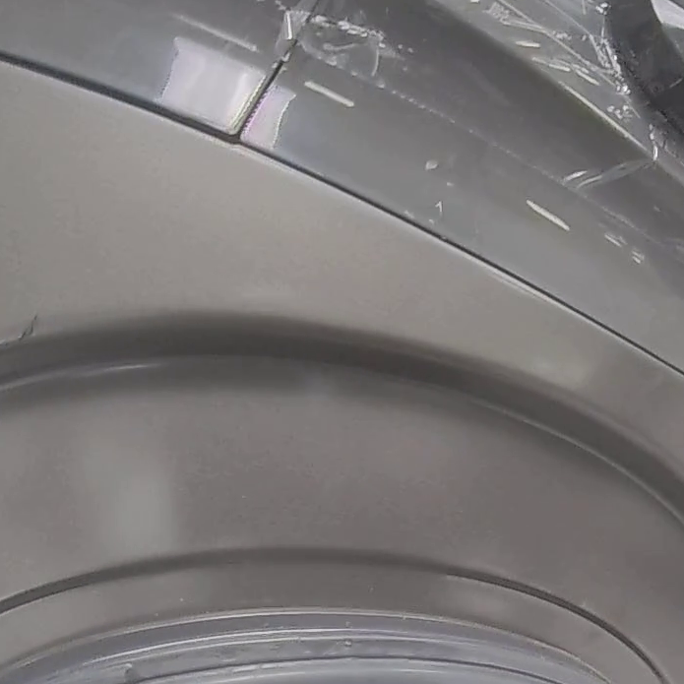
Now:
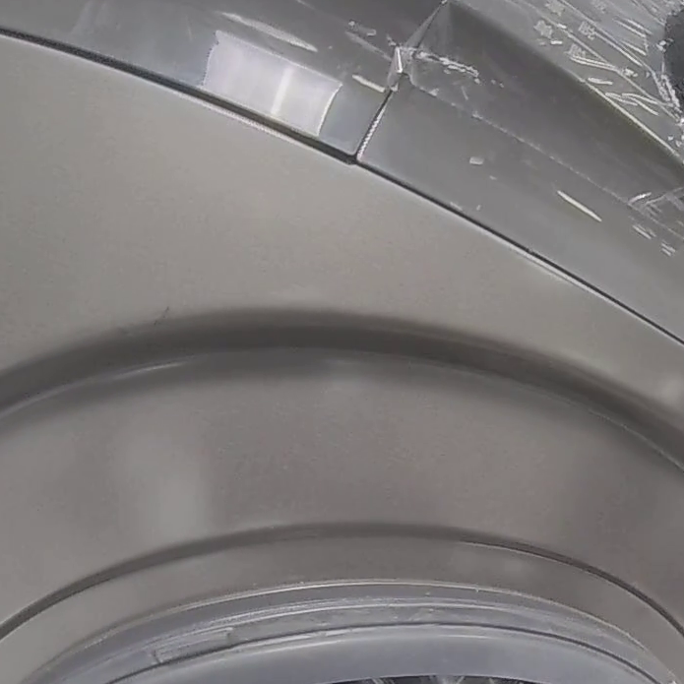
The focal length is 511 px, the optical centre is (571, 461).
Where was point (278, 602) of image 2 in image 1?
[180, 635]
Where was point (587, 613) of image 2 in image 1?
[530, 639]
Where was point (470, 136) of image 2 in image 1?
[375, 109]
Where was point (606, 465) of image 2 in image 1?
[546, 478]
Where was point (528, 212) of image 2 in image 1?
[442, 193]
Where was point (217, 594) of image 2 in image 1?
[116, 626]
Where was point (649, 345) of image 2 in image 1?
[589, 344]
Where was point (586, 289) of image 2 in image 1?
[512, 281]
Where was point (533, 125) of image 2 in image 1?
[449, 95]
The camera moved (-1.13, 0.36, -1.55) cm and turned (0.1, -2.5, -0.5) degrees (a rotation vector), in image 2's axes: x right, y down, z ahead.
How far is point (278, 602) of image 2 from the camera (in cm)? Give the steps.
Same point in image 1: (180, 635)
Lens distortion: too large to triangulate
Estimated depth ~ 11.1 cm
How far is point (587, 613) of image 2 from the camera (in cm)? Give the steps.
Same point in image 1: (530, 639)
Lens distortion: small
Without the rotation = (530, 639) rotated by (-0.1, 2.5, 0.5) degrees = (551, 639)
Disparity in x = 551 - 587 = -36 px
Pixels from centre = 551 - 571 = -20 px
Depth = (focal length * move right - pixels from centre * move ahead) / disparity = (511 * (-1.13) - (-20) * (-1.55)) / (-36) = (-577.43 - 31) / (-36) = -608.43 / (-36) = 16.9 cm
